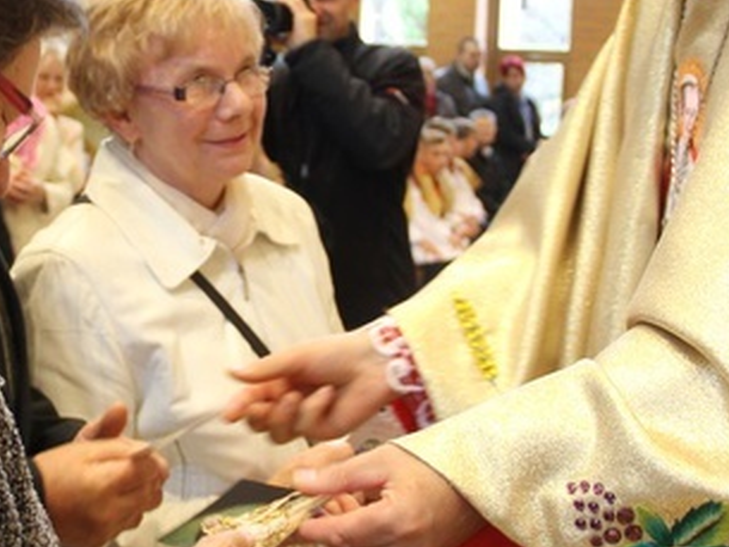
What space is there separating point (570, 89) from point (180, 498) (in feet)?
44.1

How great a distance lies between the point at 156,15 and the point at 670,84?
2.63 ft

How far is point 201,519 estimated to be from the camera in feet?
5.46

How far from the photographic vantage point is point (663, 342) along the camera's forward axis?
1480 millimetres

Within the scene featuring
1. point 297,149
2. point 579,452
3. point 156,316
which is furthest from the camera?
point 297,149

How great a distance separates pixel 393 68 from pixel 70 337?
2.11 metres

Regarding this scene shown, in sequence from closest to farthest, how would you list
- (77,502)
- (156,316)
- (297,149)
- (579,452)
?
1. (579,452)
2. (77,502)
3. (156,316)
4. (297,149)

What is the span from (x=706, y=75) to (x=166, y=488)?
2.98ft

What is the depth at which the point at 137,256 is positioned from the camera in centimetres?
222

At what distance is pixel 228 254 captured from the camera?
2.35 metres

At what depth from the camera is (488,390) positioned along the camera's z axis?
1.82 meters

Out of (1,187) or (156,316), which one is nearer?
(1,187)

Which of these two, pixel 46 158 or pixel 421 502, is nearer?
pixel 421 502

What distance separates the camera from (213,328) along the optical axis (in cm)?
223

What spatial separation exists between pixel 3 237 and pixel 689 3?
6.81 ft

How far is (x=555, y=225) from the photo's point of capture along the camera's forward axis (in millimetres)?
1929

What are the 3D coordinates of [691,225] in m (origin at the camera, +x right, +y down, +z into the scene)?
(0.30, -0.04, 1.52)

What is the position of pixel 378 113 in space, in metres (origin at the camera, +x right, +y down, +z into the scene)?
(0.03, -0.40, 4.01)

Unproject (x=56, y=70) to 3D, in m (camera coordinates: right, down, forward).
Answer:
(-1.00, -0.66, 5.18)

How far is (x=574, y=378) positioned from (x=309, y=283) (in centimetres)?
101

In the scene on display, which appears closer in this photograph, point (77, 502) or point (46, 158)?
point (77, 502)

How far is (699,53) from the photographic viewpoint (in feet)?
6.14

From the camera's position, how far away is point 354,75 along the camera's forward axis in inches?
162
